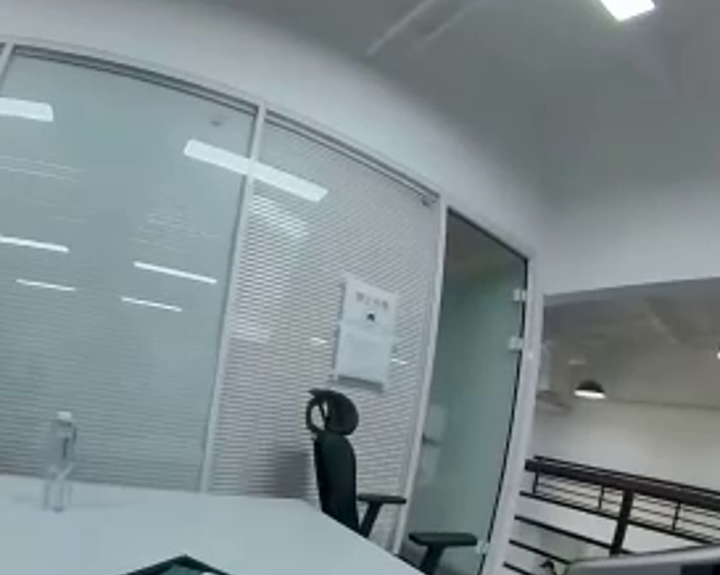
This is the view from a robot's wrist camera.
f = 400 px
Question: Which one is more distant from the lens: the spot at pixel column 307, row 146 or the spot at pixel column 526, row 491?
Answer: the spot at pixel column 526, row 491

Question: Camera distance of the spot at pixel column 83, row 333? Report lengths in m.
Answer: ~1.16m

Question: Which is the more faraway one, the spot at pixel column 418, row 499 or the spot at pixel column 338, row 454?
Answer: the spot at pixel column 418, row 499

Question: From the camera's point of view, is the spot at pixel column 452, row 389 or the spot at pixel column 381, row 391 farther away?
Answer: the spot at pixel column 452, row 389

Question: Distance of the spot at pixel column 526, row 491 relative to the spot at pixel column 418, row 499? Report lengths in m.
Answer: ~1.23m

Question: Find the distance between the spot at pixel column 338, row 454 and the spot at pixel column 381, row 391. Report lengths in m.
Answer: ~0.72m

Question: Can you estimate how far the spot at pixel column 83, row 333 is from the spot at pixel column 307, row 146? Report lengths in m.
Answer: ~1.29m

